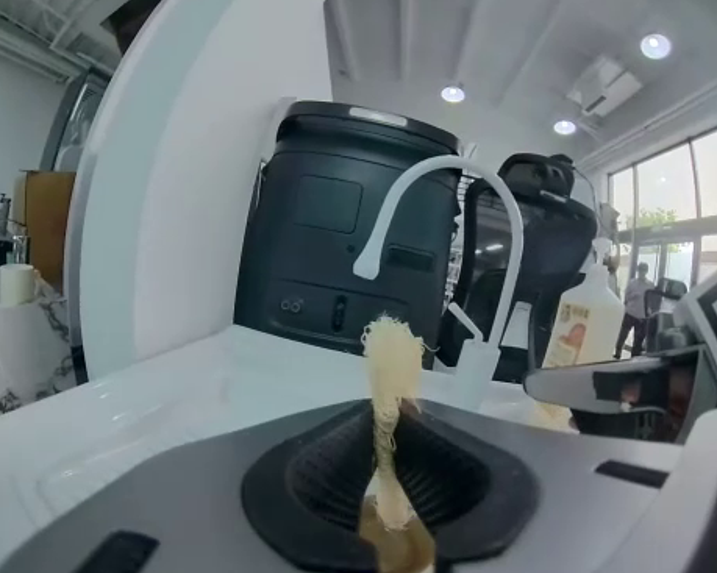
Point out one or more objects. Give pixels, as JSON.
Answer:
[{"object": "sponge", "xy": [389, 355]}]

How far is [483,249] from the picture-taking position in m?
0.702

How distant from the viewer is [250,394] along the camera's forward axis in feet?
1.071

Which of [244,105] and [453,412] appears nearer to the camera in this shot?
[453,412]

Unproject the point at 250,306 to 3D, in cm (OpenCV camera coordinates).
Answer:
(-26.7, 5.0, 56.2)

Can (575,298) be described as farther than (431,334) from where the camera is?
No

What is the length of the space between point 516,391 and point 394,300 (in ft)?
1.073

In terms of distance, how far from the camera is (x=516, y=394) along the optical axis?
0.348 metres

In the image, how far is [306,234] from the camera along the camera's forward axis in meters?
0.542

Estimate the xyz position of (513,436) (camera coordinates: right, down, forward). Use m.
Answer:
(0.051, 0.051, 0.061)

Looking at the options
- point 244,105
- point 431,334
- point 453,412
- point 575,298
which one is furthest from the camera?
point 431,334

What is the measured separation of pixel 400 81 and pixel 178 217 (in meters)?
6.493

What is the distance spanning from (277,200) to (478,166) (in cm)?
45.7

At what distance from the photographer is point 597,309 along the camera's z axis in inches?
9.34

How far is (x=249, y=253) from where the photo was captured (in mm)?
566

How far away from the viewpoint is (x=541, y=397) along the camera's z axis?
136 millimetres

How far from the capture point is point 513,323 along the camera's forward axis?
2.213 ft

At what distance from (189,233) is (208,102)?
20.9 centimetres
